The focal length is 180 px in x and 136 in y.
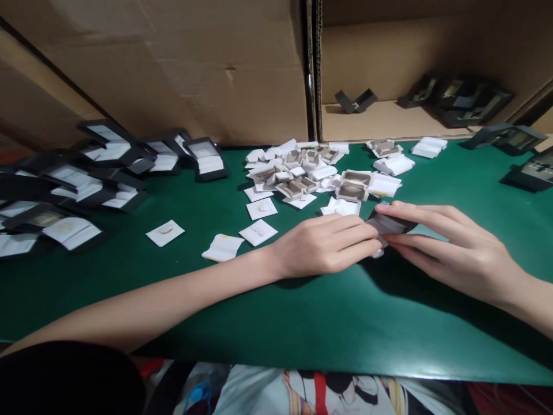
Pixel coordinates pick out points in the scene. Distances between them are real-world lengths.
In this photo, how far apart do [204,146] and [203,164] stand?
0.129ft

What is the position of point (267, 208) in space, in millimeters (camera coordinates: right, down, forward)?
(-13, 2, 286)

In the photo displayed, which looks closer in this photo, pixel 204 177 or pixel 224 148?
pixel 204 177

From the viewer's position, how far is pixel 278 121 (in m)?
0.332

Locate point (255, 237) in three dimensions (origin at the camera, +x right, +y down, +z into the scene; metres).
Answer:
(-0.028, 0.055, 0.255)

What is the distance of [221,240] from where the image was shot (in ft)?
0.866

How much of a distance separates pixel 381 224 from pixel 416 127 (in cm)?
140.9

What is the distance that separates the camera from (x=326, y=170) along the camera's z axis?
290 mm

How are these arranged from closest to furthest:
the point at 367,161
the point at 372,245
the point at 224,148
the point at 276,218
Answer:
the point at 372,245 < the point at 276,218 < the point at 367,161 < the point at 224,148

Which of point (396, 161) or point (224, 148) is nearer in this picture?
point (396, 161)

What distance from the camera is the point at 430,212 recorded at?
0.142 meters

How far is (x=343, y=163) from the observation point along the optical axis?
32.1cm

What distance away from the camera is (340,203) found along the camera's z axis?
268mm

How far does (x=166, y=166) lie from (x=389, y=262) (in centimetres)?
42.5

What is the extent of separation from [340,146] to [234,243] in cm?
30.8

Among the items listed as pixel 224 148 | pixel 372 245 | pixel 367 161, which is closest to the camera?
pixel 372 245

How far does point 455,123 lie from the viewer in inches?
12.68

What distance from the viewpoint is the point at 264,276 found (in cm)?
19.1

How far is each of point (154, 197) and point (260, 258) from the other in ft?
0.884

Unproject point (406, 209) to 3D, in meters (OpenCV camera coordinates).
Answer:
(0.124, 0.003, 0.157)

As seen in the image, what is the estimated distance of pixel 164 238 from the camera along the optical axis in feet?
0.940

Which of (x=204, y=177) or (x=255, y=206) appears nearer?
(x=255, y=206)

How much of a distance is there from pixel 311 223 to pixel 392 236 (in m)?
0.089
